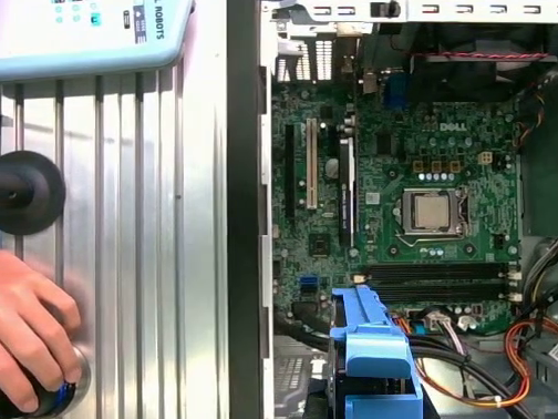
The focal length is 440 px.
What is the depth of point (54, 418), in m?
0.427
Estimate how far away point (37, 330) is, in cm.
37.7
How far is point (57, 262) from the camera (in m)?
0.433
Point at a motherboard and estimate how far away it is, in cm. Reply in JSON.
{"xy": [395, 195], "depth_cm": 42.6}
